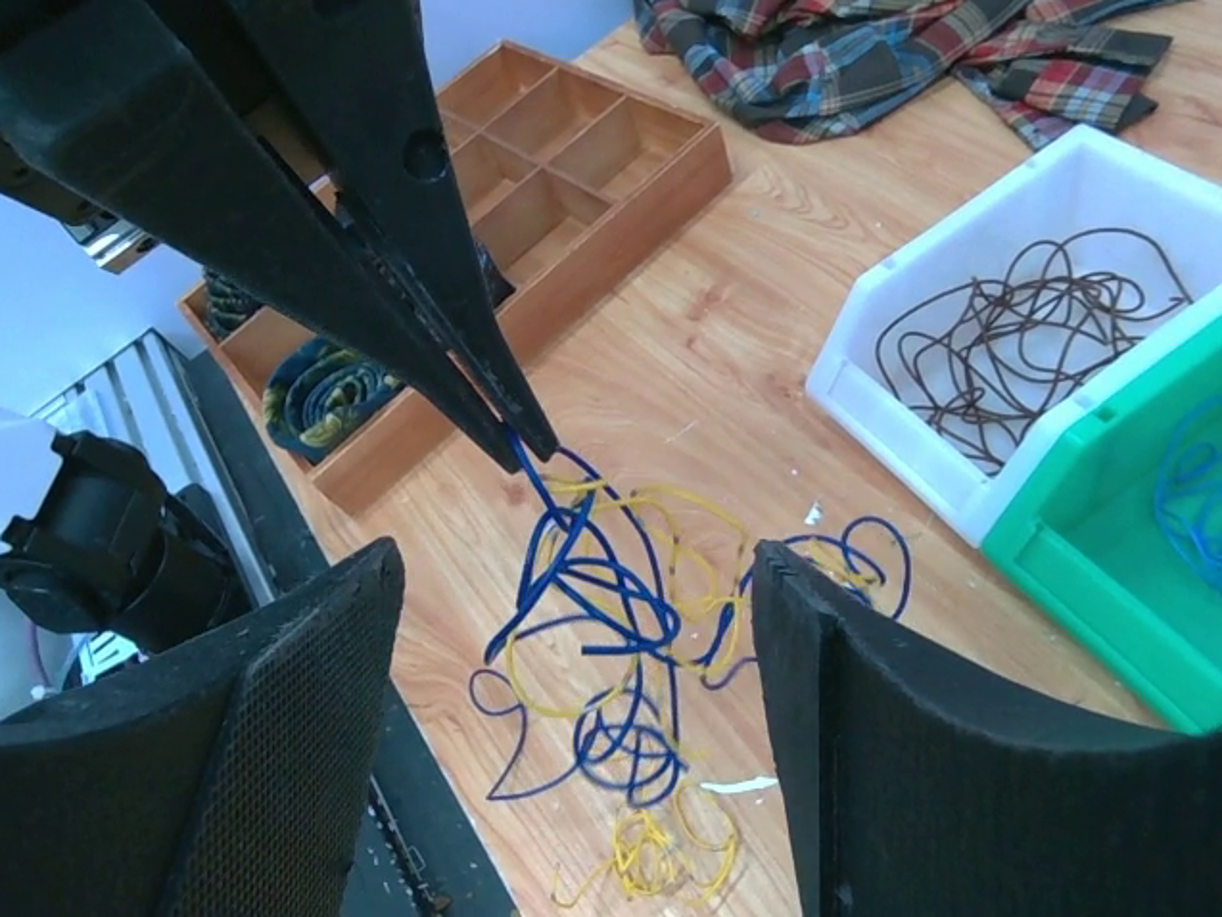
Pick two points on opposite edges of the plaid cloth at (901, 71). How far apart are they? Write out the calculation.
Real span ≈ 30.0 cm
Edge pixels: (689, 71), (1150, 71)
Span in the image = 1150 - 689 = 461 px
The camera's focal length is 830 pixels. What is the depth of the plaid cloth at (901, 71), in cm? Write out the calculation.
Distance from the camera = focal length * real span / span in the image = 830 * 30.0 / 461 = 54.0 cm
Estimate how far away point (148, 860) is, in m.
0.066
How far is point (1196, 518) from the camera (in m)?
0.361
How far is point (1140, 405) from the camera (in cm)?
31.7
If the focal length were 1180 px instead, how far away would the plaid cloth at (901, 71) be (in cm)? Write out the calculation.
Distance from the camera = focal length * real span / span in the image = 1180 * 30.0 / 461 = 76.8 cm
